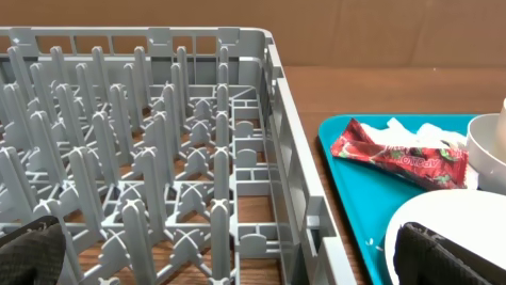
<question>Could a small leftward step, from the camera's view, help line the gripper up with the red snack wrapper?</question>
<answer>no</answer>
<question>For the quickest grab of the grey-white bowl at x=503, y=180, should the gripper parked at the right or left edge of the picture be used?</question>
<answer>right</answer>
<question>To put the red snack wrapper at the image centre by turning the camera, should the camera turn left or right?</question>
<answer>right</answer>
